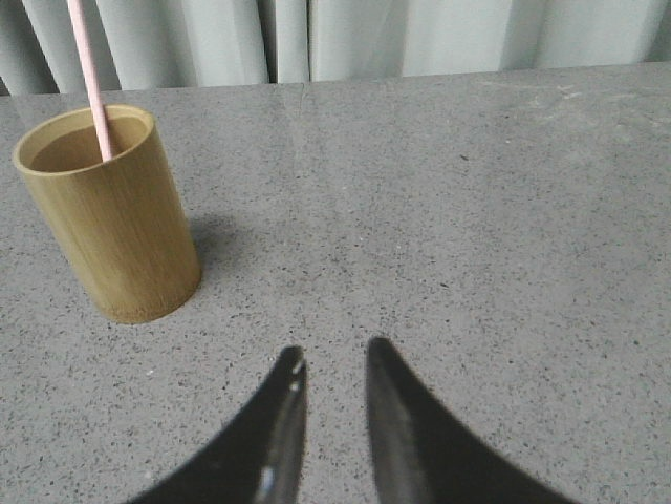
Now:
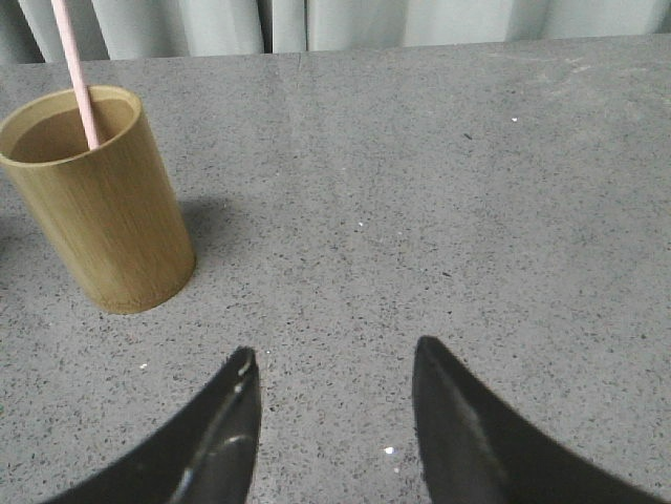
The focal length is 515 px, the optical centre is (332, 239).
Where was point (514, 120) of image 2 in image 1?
[508, 142]
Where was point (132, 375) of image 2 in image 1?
[139, 381]
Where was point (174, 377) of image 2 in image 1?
[179, 383]
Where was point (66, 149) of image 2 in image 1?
[82, 162]
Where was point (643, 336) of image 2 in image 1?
[635, 342]
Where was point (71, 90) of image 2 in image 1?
[88, 109]
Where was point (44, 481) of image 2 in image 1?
[51, 482]
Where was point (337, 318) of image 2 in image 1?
[338, 327]
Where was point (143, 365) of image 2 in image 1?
[149, 372]
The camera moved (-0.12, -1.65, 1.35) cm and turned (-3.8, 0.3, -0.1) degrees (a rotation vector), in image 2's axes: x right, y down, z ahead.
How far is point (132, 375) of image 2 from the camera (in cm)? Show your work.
Match in image 1: (139, 381)
Lens distortion: small
Corrected for the turn = (139, 381) rotated by (3.8, -0.3, 0.1) degrees = (139, 345)
Parallax in y = 345 − 375 = -30 px
Pixels from centre = 345 − 239 = 106 px
Depth = (focal length × move down − pixels from centre × move ahead) ÷ parallax = (515 × (-1.65) − 106 × 1.35) ÷ (-30) = (-849.75 − 143.1) ÷ (-30) = -992.85 ÷ (-30) = 33.1 cm
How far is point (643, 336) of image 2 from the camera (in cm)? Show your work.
Match in image 1: (635, 342)
Lens distortion: small
Corrected for the turn = (635, 342) rotated by (3.8, -0.3, 0.1) degrees = (628, 307)
Parallax in y = 307 − 336 = -29 px
Pixels from centre = 307 − 239 = 68 px
Depth = (focal length × move down − pixels from centre × move ahead) ÷ parallax = (515 × (-1.65) − 68 × 1.35) ÷ (-29) = (-849.75 − 91.8) ÷ (-29) = -941.55 ÷ (-29) = 32.5 cm
